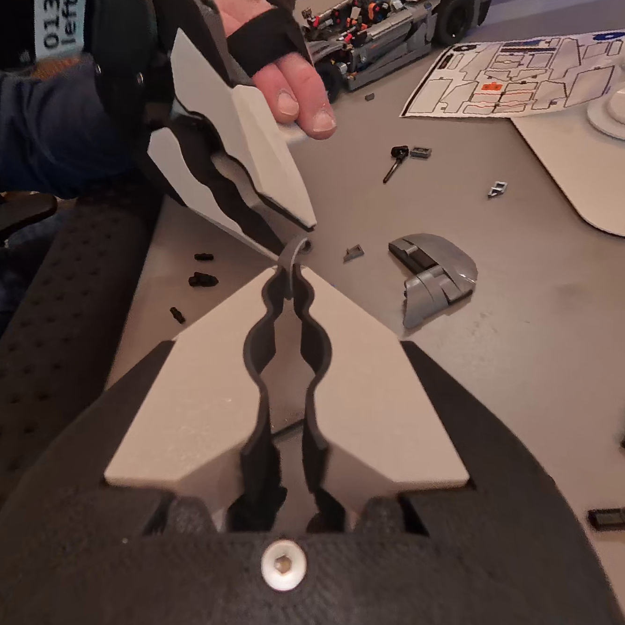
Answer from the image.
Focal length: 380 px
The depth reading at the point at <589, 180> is 26.5 centimetres.
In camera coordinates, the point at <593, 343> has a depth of 20.4 centimetres.
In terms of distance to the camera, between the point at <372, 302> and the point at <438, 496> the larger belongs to the point at <372, 302>.
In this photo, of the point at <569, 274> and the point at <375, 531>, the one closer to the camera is the point at <375, 531>.
